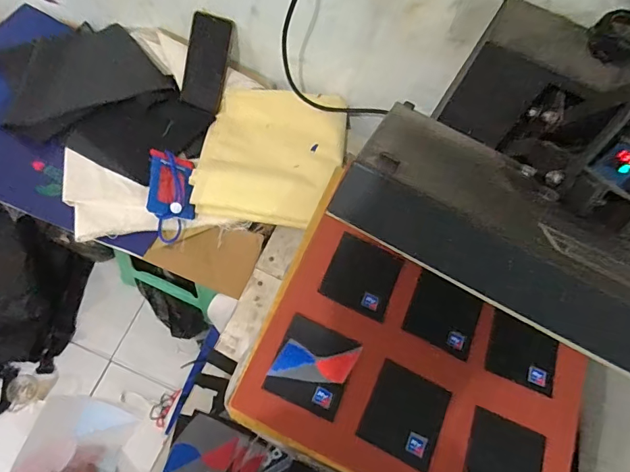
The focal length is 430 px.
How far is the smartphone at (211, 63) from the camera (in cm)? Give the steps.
Edge pixels: (215, 15), (199, 108)
Physical size parallel to the image plane ≈ 17.6 cm
Apparent size = √((215 − 199)² + (108 − 15)²) = 94 px
Depth = focal length × physical size / apparent size = 430 × 17.6 / 94 = 80.5 cm
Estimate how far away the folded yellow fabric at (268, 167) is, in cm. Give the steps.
Edge pixels: (196, 162), (344, 161)
Physical size parallel to the image plane ≈ 25.9 cm
Apparent size = √((344 − 196)² + (162 − 161)²) = 148 px
Depth = focal length × physical size / apparent size = 430 × 25.9 / 148 = 75.2 cm
